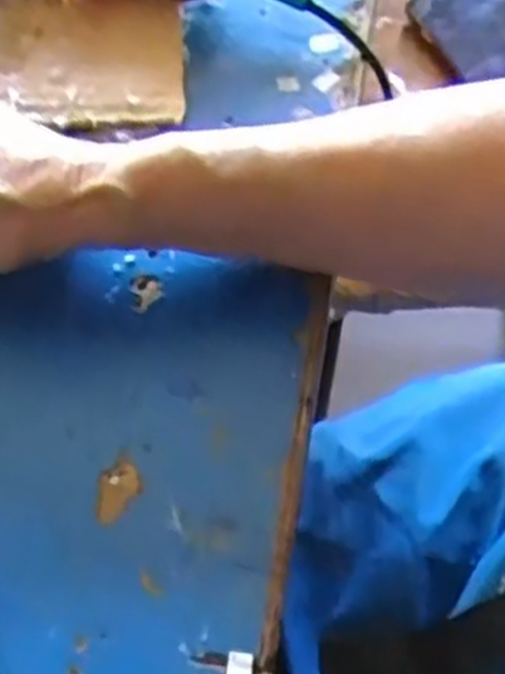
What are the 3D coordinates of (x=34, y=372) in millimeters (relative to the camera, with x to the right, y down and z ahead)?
(-84, 14, 347)

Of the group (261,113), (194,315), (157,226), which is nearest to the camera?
(157,226)

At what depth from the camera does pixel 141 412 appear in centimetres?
34.1

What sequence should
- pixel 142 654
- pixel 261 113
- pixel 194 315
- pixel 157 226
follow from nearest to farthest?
pixel 142 654, pixel 157 226, pixel 194 315, pixel 261 113

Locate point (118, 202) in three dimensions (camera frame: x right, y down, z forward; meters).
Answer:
(-0.046, -0.046, 0.317)

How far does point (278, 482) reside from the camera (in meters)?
0.325

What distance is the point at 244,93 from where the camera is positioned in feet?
1.358

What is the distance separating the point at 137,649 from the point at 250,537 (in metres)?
0.055

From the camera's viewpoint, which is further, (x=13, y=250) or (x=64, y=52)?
(x=64, y=52)

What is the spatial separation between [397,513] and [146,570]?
0.414 ft

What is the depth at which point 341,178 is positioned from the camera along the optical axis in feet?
1.033

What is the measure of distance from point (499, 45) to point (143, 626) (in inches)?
22.48

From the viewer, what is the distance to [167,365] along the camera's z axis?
0.350 metres

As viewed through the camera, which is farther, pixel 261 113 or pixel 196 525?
pixel 261 113

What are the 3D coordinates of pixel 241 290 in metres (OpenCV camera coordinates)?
(-0.004, -0.018, 0.360)

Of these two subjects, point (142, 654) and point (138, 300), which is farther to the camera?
point (138, 300)

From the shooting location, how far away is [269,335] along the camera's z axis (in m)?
0.353

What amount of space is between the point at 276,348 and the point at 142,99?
13.1 centimetres

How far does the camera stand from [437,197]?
12.18 inches

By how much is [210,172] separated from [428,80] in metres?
0.442

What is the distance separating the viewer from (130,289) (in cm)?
36.5

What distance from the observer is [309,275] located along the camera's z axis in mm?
356

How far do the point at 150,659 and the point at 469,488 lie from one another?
6.32 inches
